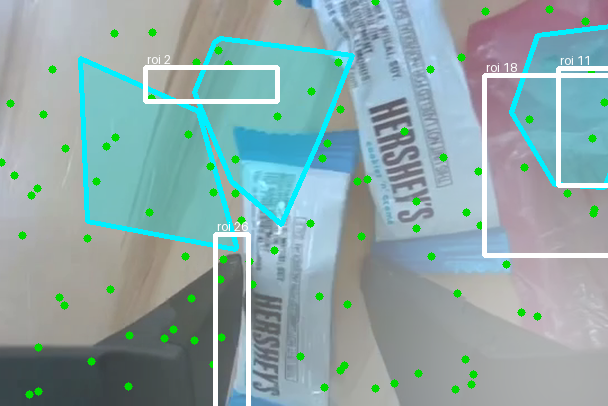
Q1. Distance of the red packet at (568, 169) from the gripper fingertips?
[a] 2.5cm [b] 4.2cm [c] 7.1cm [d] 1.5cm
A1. [c]

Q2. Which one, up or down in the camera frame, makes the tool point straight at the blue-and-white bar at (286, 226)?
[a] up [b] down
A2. [a]

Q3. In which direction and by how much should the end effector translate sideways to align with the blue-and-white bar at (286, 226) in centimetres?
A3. left: 0.7cm

